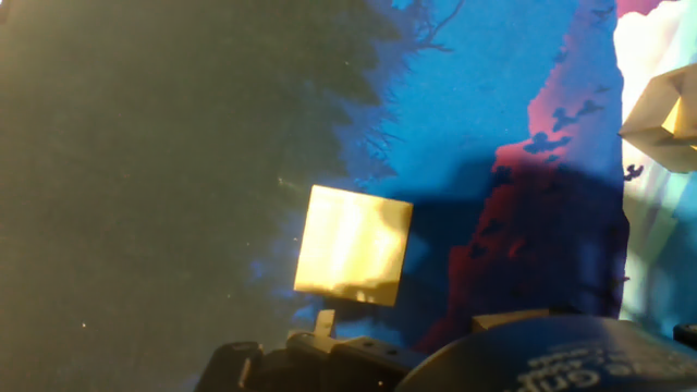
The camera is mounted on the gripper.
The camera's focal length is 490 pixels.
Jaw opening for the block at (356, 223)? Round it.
6 cm
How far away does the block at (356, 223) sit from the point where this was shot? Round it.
28 cm
